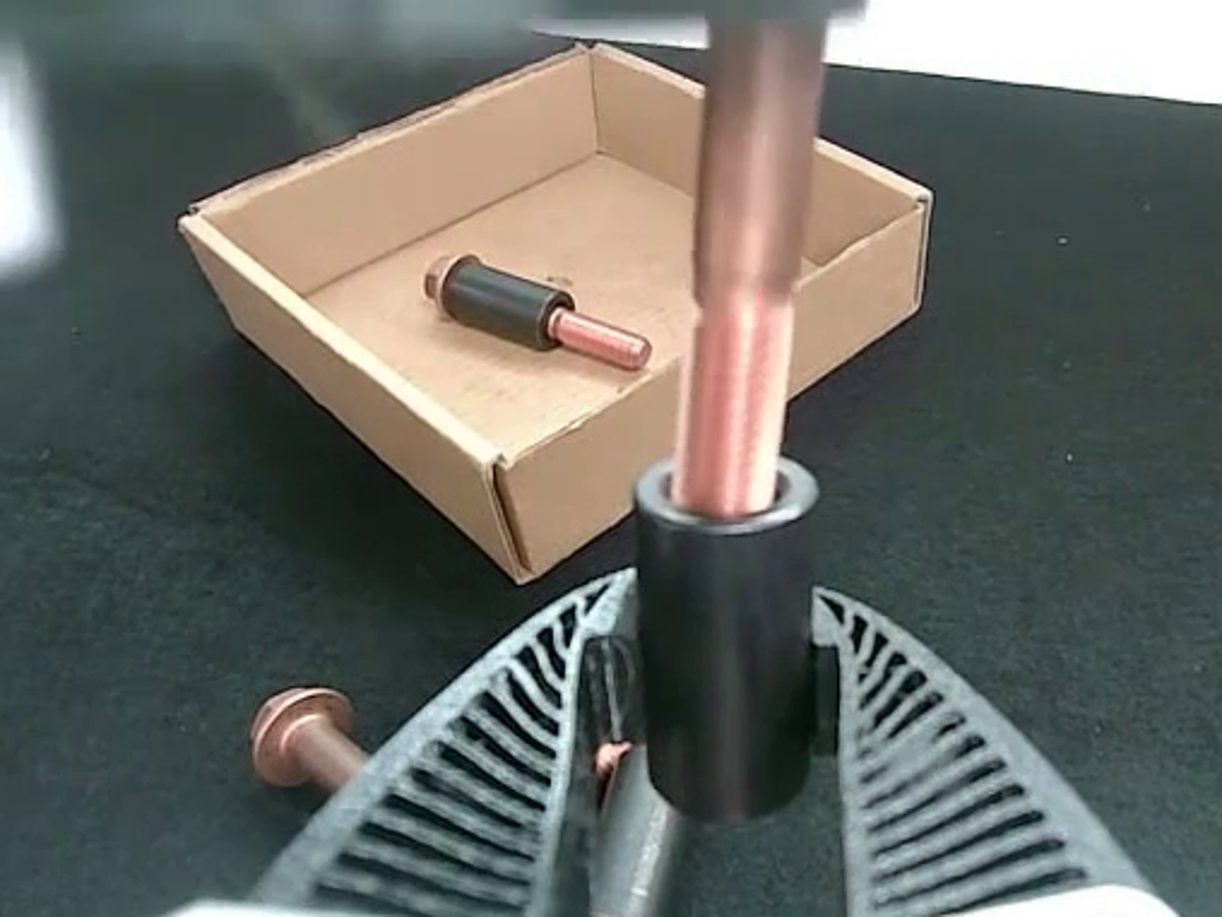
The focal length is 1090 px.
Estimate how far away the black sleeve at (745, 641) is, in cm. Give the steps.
Physical size ≈ 1.8 cm
Edge pixels: (638, 641), (811, 641)
Apparent size = 811 - 638 = 173 px
Distance = focal length × physical size / apparent size = 1090 × 1.8 / 173 = 11.3 cm
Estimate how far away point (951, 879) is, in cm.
8.7
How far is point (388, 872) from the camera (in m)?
0.09
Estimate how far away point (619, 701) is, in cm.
11.2
